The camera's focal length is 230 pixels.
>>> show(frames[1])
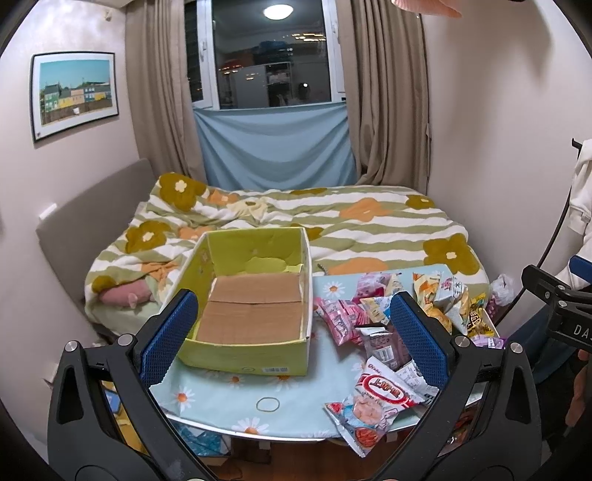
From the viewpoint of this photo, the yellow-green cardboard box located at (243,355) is 29.2cm away.
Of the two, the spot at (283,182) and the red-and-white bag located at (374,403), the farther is the spot at (283,182).
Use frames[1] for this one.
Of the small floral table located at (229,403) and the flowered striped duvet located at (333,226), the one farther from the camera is the flowered striped duvet.
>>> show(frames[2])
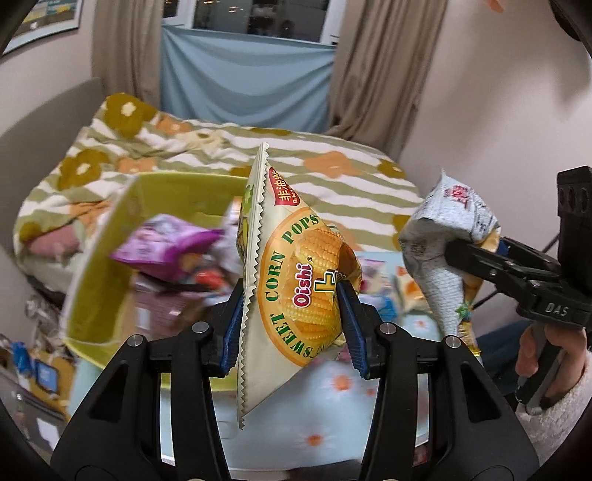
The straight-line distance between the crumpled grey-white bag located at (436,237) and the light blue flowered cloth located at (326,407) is 27.8cm.
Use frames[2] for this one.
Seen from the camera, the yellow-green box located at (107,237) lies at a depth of 24.5cm.
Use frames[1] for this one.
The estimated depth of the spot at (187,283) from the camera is 42.5cm.
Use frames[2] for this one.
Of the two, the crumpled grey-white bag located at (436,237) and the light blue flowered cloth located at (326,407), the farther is the light blue flowered cloth.
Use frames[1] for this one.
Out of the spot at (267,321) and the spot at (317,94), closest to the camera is the spot at (267,321).
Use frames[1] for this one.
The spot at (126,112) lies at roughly 120.9cm from the camera.
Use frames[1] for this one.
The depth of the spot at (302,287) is 53.6cm.
